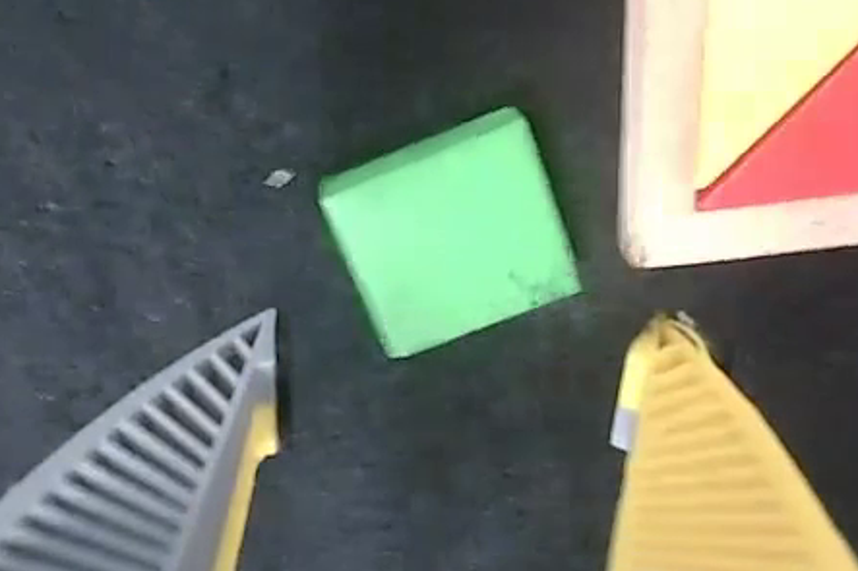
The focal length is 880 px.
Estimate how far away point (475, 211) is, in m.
0.146
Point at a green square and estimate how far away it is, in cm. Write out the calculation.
Pixel: (450, 233)
Edge pixels: (349, 273), (552, 195)
Size in the image = √((552 - 349)² + (273 - 195)²) = 217 px
Physical size ≈ 3.6 cm
Distance from the camera = focal length · physical size / size in the image = 880 · 3.6 / 217 = 14.6 cm
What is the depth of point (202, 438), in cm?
10.4
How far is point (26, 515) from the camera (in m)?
0.088
